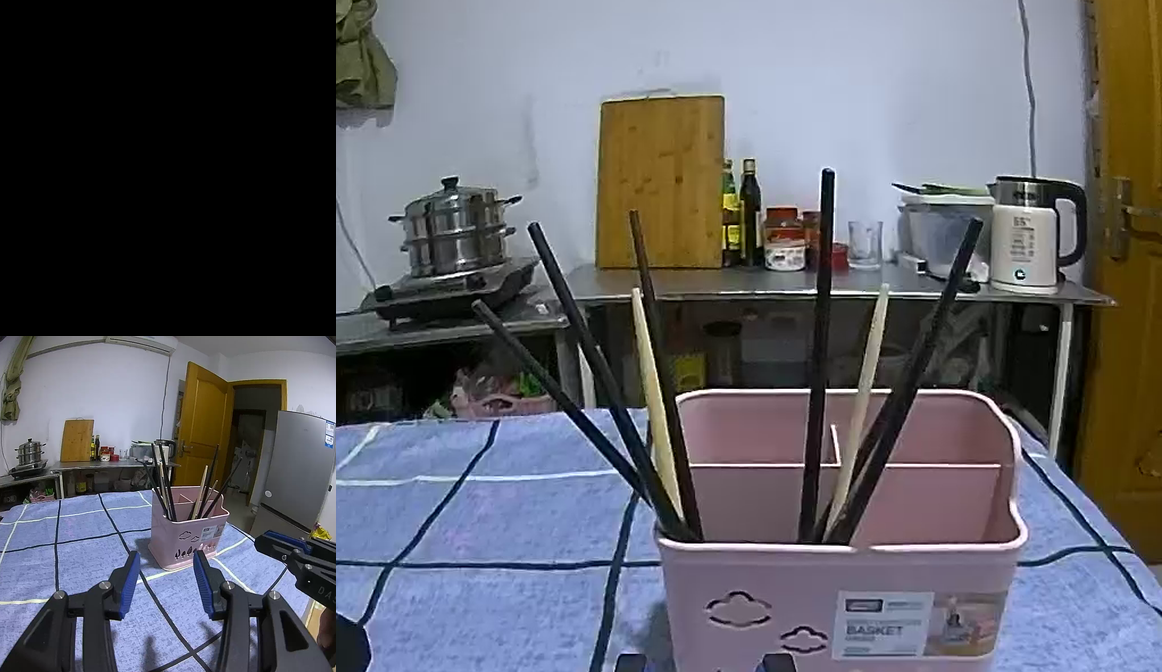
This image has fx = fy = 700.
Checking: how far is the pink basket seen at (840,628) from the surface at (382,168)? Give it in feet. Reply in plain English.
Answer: Estimated: 6.1 ft.
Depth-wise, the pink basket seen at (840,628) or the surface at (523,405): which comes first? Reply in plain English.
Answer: The pink basket seen at (840,628) is nearer the lens.
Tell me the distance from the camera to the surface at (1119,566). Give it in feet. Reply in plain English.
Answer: About 1.3 ft.
